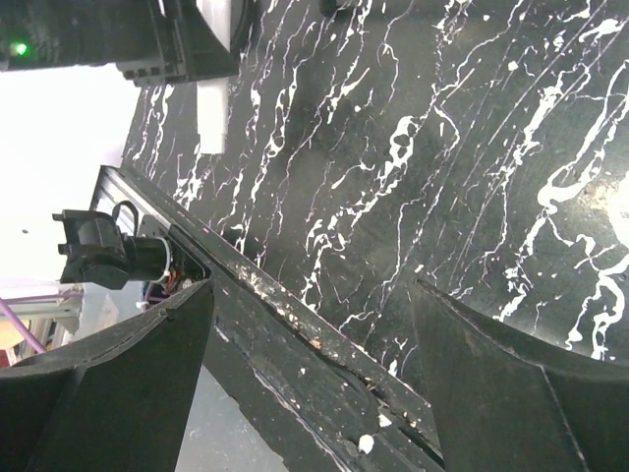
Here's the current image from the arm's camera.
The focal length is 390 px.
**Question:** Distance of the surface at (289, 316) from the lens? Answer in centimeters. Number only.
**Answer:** 40.9

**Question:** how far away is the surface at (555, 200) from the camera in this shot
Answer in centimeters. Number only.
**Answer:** 25.6

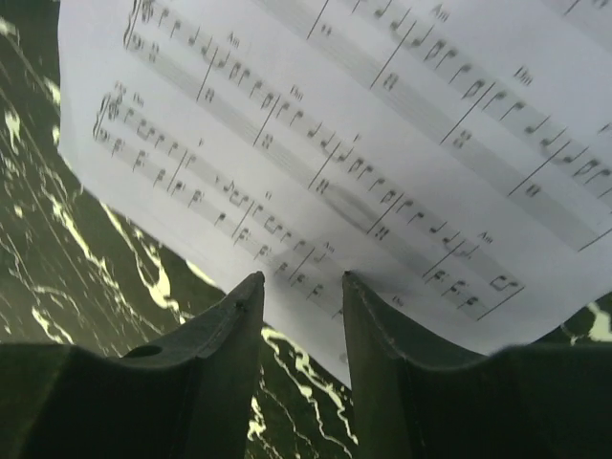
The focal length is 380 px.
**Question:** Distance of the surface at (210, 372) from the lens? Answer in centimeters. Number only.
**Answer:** 6.7

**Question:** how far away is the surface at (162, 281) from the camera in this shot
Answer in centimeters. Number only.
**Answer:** 19.5

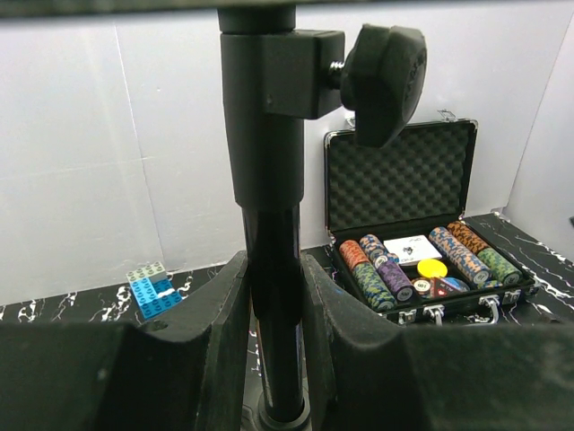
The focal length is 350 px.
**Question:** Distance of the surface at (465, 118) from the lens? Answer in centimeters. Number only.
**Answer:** 65.9

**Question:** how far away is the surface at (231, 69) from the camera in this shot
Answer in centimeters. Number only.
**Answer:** 9.0

